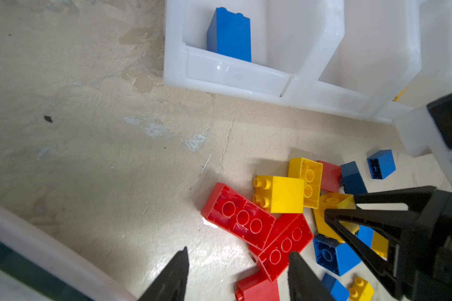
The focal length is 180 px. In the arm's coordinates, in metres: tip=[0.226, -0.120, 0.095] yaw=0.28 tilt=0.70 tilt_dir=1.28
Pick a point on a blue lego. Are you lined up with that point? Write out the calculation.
Blue lego: at (381, 164)
Where the gripper would land if lowered vertically: (198, 225)
Offset right in the image ≈ 0.265 m
Offset up in the image ≈ 0.061 m
Image right, in the arm's axes = (cos(yaw), sin(yaw)) = (cos(0.28), sin(0.28)) = (0.961, 0.276)
Image up, in the arm's axes = (-sin(yaw), cos(yaw)) = (-0.276, 0.961)
Move = offset right × image right + offset up × image up = 0.265 × (0.961, 0.276) + 0.061 × (-0.276, 0.961) = (0.238, 0.132) m
Goal = tip + move = (0.226, -0.120) + (0.238, 0.132) = (0.464, 0.012) m
Length of the move = √(0.238² + 0.132²) = 0.272 m
Lined up (within 0.02 m)? 0.272 ≥ 0.02, so no
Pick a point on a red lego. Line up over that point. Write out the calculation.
Red lego: at (229, 210)
Where the gripper would land if lowered vertically: (198, 225)
Offset right in the image ≈ 0.022 m
Offset up in the image ≈ 0.015 m
Image right, in the arm's axes = (cos(yaw), sin(yaw)) = (cos(0.28), sin(0.28)) = (0.961, 0.276)
Image up, in the arm's axes = (-sin(yaw), cos(yaw)) = (-0.276, 0.961)
Move = offset right × image right + offset up × image up = 0.022 × (0.961, 0.276) + 0.015 × (-0.276, 0.961) = (0.017, 0.020) m
Goal = tip + move = (0.226, -0.120) + (0.017, 0.020) = (0.243, -0.100) m
Length of the move = √(0.017² + 0.020²) = 0.026 m
Lined up before moving (within 0.02 m)? 0.026 ≥ 0.02, so no
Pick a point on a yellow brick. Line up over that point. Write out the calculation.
Yellow brick: at (279, 192)
Where the gripper would land if lowered vertically: (198, 225)
Offset right in the image ≈ 0.069 m
Offset up in the image ≈ 0.029 m
Image right, in the arm's axes = (cos(yaw), sin(yaw)) = (cos(0.28), sin(0.28)) = (0.961, 0.276)
Image up, in the arm's axes = (-sin(yaw), cos(yaw)) = (-0.276, 0.961)
Move = offset right × image right + offset up × image up = 0.069 × (0.961, 0.276) + 0.029 × (-0.276, 0.961) = (0.058, 0.047) m
Goal = tip + move = (0.226, -0.120) + (0.058, 0.047) = (0.284, -0.073) m
Length of the move = √(0.058² + 0.047²) = 0.075 m
Lined up before moving (within 0.02 m)? 0.075 ≥ 0.02, so no
